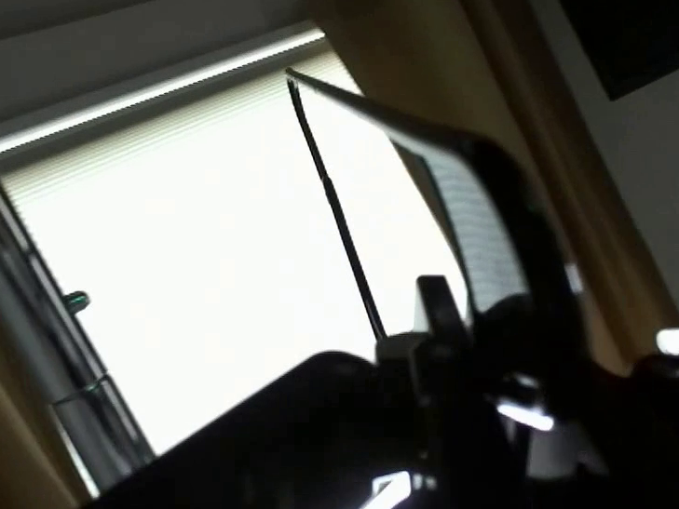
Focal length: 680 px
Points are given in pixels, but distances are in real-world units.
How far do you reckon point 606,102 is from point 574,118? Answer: Around 8.6 centimetres
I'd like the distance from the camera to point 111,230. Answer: Around 116.9 centimetres
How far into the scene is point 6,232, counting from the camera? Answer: Around 25.4 centimetres
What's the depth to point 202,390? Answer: Around 120.6 centimetres
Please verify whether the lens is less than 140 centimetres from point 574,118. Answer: No
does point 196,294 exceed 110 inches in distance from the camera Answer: No
